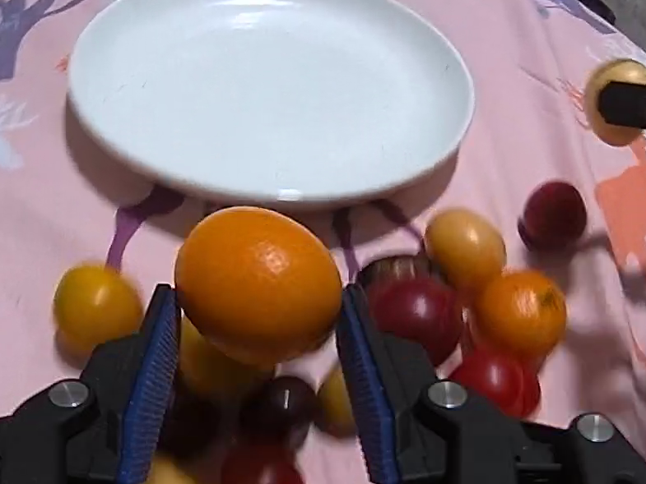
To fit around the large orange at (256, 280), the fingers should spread 0.041 meters.
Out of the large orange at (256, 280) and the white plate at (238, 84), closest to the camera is the large orange.
